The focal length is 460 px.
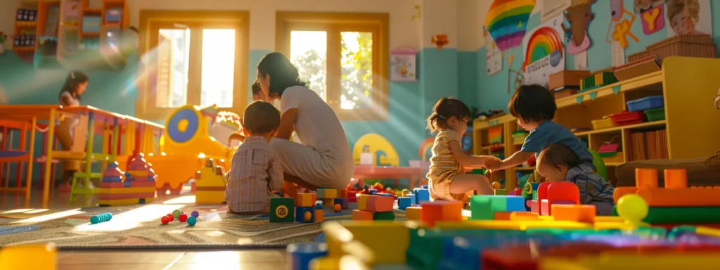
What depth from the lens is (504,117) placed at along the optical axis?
13.4ft

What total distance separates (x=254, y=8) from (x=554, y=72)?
347cm

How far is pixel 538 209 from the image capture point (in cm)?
125

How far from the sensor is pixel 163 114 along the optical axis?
5371 mm

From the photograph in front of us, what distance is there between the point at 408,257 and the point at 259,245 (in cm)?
59

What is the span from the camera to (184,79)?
5531mm

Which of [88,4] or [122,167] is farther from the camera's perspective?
[88,4]

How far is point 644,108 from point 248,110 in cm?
215

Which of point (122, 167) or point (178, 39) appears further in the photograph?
point (178, 39)

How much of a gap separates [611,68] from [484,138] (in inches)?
74.1

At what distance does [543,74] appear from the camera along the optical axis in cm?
401

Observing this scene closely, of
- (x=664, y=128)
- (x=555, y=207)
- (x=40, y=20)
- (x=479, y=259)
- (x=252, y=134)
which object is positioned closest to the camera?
(x=479, y=259)

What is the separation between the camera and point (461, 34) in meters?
5.47

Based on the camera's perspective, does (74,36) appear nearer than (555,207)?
No

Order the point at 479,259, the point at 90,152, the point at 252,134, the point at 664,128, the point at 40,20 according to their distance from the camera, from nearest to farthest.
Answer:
the point at 479,259 < the point at 252,134 < the point at 664,128 < the point at 90,152 < the point at 40,20

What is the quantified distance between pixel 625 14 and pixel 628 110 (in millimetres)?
781

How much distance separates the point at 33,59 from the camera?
17.4 ft

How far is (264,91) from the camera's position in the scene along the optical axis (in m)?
2.47

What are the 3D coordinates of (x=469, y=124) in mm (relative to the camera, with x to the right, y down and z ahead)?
(1199, -120, 5000)

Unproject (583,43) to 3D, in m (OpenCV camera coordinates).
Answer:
(1.73, -0.70, 3.51)

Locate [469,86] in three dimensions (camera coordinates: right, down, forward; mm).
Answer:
(1318, -581, 5496)

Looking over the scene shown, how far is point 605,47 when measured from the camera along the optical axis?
3.30m

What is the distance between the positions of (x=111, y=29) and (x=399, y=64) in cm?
337
